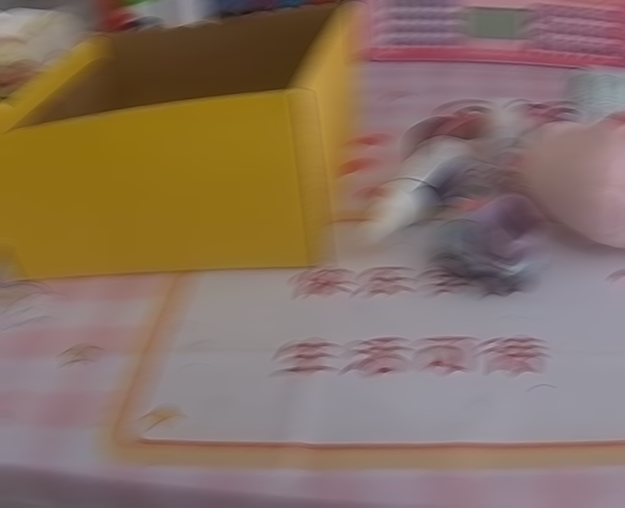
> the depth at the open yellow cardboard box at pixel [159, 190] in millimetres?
In this image, the depth of the open yellow cardboard box at pixel [159, 190] is roughly 373 mm.
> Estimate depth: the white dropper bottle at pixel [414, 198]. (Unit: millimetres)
From the viewpoint of this photo, the white dropper bottle at pixel [414, 198] is 403 mm away.
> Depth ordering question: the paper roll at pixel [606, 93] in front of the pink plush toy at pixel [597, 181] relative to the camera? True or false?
false
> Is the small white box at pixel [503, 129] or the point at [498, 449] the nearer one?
From the camera's viewpoint, the closer of the small white box at pixel [503, 129] and the point at [498, 449] is the point at [498, 449].
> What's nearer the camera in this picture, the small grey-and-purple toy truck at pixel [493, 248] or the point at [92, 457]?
Between the small grey-and-purple toy truck at pixel [493, 248] and the point at [92, 457], the one more in the foreground is the point at [92, 457].
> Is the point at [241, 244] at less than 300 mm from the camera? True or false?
false
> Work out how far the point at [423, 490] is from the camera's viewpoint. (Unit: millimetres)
The point at [423, 490] has a depth from the camera of 255 mm.
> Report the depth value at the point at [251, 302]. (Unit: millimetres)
The distance from the camera to the point at [251, 302] is 376 mm.
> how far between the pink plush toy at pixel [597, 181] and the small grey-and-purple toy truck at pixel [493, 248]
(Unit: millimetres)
The Euclidean distance from the pink plush toy at pixel [597, 181] to the small grey-and-purple toy truck at pixel [493, 248] measures 77 mm.
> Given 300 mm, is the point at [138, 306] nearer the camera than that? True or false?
false
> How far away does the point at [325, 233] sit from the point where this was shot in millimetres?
Judging by eye, the point at [325, 233] is 395 mm from the camera.
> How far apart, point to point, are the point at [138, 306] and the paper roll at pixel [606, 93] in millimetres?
Straight-line distance, the point at [138, 306] to the paper roll at pixel [606, 93]: 360 mm.
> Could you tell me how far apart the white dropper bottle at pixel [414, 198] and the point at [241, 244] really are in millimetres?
The real-world distance between the white dropper bottle at pixel [414, 198] and the point at [241, 244] is approximately 114 mm.
